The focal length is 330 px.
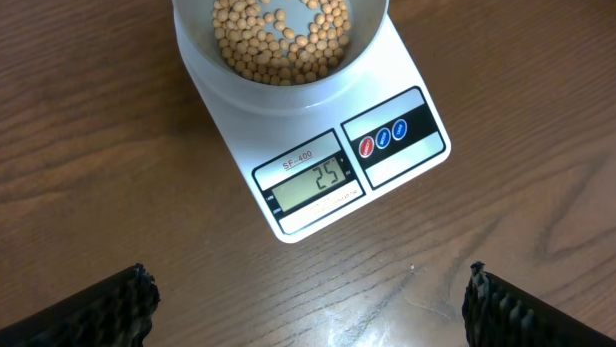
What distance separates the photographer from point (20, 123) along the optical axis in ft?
0.794

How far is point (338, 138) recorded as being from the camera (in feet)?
0.781

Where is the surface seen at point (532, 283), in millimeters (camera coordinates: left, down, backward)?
(-186, 91, -263)

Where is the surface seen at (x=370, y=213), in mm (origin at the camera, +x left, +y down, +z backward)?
(-50, 32, -257)

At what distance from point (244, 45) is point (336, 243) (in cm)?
15.7

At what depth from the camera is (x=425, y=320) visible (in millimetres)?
255

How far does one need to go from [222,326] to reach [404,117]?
0.208 meters

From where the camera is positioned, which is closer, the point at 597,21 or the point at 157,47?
the point at 157,47

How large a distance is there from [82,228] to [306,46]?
0.209 metres

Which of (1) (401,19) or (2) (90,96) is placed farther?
(1) (401,19)

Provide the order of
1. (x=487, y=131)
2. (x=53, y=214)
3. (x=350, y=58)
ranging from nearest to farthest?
(x=350, y=58) < (x=53, y=214) < (x=487, y=131)

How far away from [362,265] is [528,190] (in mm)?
154

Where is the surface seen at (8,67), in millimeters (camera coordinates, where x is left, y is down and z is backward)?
(223, -79, -244)

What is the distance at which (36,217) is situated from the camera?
239 millimetres

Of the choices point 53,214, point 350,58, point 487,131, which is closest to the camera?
point 350,58

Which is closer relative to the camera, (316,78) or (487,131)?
(316,78)

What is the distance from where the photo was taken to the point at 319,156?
23.6 cm

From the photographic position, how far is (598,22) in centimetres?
28.2

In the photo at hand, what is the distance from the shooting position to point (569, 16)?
280 millimetres

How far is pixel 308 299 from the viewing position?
249 millimetres

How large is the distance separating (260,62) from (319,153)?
7.4cm

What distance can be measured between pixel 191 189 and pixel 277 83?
0.105m

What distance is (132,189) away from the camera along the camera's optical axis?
24.5 cm
